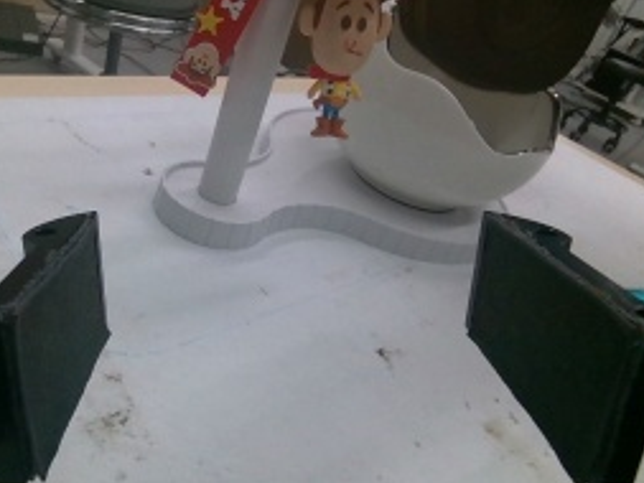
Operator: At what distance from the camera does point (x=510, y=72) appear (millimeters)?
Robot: 323 mm
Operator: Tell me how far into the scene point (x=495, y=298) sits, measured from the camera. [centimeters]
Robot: 10.4 cm
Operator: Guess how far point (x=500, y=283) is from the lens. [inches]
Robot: 4.1 in
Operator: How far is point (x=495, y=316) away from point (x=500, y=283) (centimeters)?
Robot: 0.6 cm
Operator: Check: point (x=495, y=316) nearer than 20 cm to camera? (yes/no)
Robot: yes
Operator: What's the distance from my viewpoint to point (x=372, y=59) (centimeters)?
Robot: 29.7 cm
